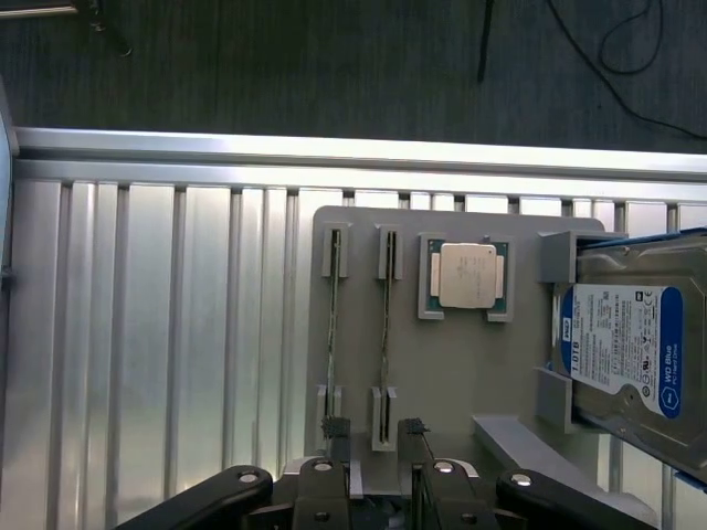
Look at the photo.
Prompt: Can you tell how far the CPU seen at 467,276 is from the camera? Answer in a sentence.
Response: I'd estimate 0.290m.

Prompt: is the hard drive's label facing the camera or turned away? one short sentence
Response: The label is facing the camera.

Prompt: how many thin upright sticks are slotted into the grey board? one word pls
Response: Two

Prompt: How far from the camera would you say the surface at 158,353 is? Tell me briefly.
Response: Roughly 0.308m from the viewpoint.

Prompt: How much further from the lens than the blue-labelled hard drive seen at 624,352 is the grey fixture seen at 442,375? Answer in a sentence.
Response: Depth difference is 0.077m.

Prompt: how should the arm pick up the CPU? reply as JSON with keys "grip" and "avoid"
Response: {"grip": "hold it gently by opposite edges and lift straight up", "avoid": "touching the contacts underneath or squeezing hard"}

